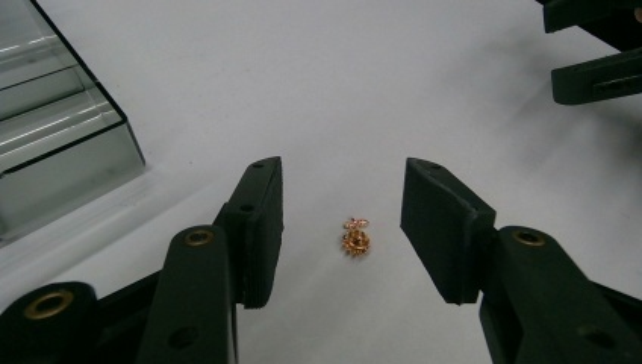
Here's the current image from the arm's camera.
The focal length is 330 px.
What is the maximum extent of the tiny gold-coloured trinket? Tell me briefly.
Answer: The real-world length of the tiny gold-coloured trinket comes to approximately 0.020 m.
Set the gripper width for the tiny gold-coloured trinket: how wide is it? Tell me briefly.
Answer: A gripper closing on the tiny gold-coloured trinket needs an opening of about 0.013 m.
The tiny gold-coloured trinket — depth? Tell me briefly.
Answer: The camera sees the tiny gold-coloured trinket at a depth of 0.167 m.
